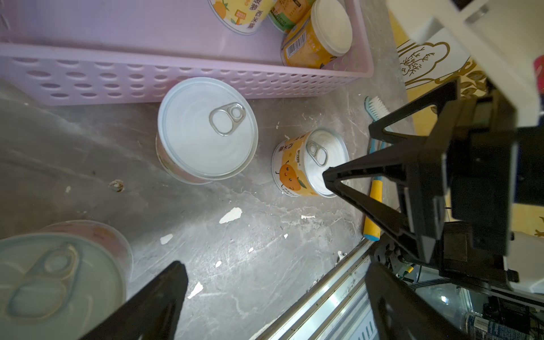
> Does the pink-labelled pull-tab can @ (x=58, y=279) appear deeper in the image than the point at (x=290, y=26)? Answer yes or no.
no
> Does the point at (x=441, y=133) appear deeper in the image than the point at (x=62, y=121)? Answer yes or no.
no
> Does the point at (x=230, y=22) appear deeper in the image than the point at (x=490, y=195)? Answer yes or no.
yes
